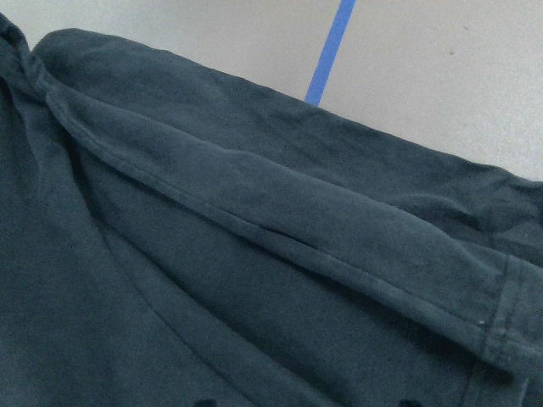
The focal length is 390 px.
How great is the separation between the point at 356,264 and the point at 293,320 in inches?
1.63

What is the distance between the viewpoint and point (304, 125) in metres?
0.228

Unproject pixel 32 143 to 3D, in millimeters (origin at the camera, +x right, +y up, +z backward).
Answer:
(-158, 38, -257)

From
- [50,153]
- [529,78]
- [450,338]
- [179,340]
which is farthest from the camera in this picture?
[50,153]

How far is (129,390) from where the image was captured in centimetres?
19.6

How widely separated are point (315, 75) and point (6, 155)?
213 mm

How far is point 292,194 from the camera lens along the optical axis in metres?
0.215

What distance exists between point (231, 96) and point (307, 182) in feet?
0.252

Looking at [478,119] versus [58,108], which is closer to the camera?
[478,119]

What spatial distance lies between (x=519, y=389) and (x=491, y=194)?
89mm

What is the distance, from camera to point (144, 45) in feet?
0.923

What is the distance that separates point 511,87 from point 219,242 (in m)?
0.186

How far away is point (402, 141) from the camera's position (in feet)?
0.702

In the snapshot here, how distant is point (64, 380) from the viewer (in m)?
0.200

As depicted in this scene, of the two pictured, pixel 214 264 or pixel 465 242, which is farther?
pixel 214 264

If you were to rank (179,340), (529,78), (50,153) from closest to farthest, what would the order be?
1. (179,340)
2. (529,78)
3. (50,153)

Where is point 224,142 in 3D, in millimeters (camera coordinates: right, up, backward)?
(-29, 36, -236)

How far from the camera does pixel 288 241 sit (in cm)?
20.6

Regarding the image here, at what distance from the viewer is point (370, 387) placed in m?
0.177

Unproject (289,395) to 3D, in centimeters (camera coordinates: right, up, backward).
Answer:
(0.8, -9.0, -18.2)

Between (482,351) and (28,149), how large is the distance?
0.944 ft

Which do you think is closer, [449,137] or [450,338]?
[450,338]

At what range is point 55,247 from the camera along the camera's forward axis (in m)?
0.231
